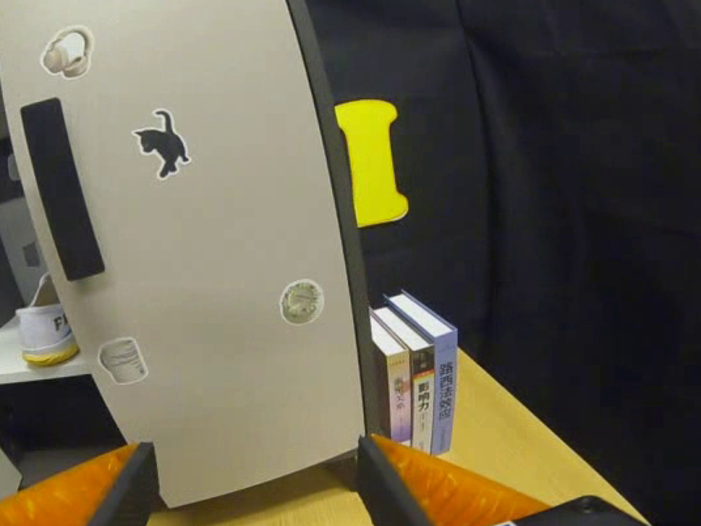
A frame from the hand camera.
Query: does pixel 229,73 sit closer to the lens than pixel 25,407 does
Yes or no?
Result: Yes
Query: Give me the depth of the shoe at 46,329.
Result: About 329 mm
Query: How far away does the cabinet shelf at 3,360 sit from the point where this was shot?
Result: About 352 mm
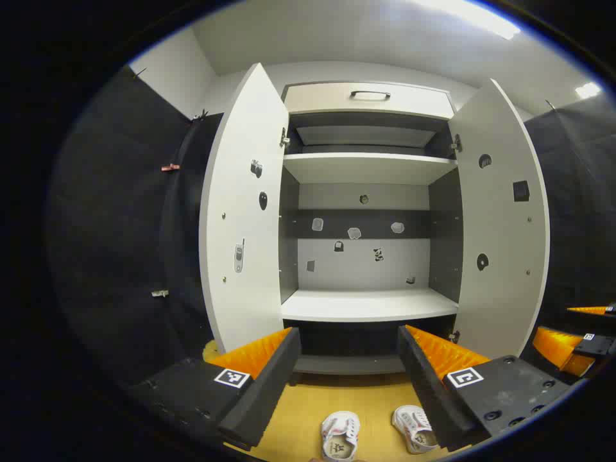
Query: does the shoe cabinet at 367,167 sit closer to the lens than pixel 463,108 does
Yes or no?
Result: No
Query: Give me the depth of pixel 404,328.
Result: About 122 mm
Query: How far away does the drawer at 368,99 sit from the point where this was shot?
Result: About 462 mm
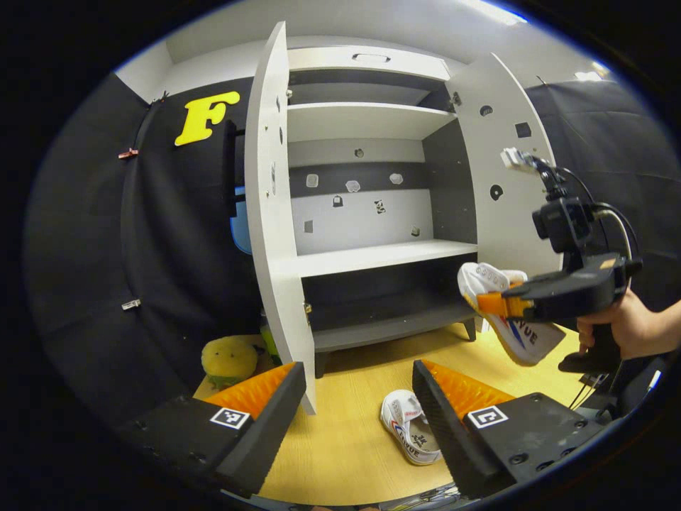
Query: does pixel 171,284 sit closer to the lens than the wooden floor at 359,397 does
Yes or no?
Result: No
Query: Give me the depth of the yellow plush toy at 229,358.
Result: About 475 mm
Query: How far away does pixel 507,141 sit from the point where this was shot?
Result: About 324 mm
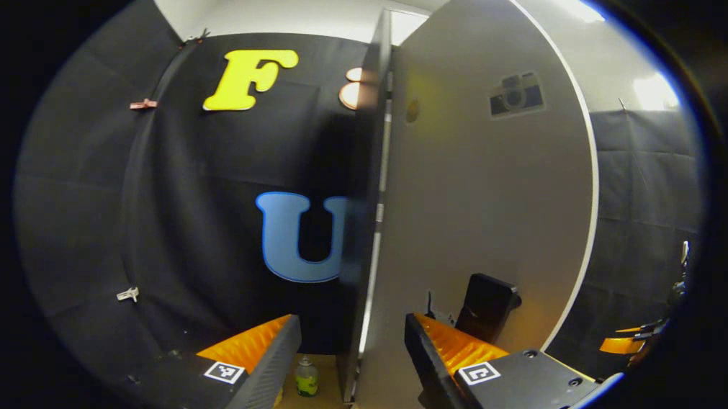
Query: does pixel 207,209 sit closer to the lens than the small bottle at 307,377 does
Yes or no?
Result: No
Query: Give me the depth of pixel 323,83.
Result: About 662 mm
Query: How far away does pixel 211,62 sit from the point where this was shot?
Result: About 561 mm
